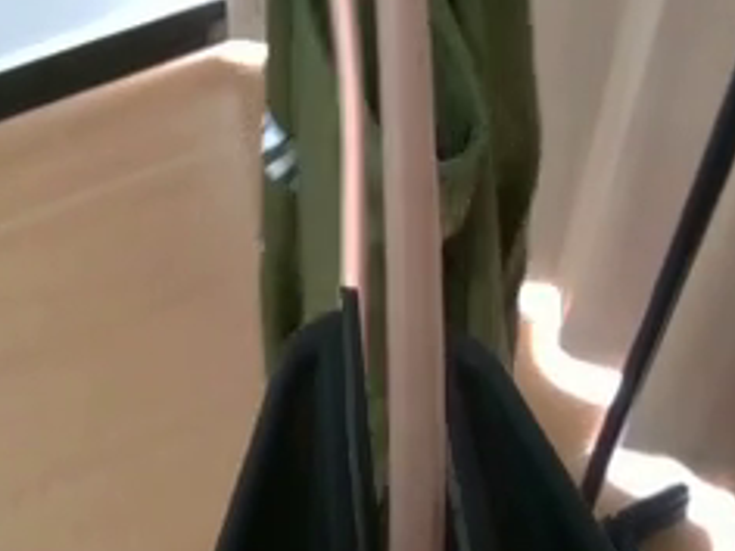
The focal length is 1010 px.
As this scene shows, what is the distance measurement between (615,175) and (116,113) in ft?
3.202

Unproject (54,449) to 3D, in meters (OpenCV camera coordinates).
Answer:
(-0.413, 0.231, 1.298)

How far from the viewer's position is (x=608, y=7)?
101.6 centimetres

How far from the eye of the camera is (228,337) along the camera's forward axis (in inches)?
55.57

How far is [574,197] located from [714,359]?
0.250 meters

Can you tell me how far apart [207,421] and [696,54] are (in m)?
0.741

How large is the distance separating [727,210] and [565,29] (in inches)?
9.54

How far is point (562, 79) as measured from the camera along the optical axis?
3.622 ft

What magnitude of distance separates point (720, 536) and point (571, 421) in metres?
0.228

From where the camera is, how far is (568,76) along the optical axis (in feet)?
3.602

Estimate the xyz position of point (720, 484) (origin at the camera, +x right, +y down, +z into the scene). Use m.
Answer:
(0.407, 0.242, 1.161)

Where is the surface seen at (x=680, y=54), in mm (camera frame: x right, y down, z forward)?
(279, -194, 942)

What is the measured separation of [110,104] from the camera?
1771 mm

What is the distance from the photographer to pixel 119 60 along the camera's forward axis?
6.076ft

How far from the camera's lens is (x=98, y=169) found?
1.661m

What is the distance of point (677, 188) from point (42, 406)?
85.3cm

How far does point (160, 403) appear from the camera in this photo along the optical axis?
4.403 feet

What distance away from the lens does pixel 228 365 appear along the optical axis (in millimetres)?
1378

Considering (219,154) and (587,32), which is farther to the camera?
(219,154)
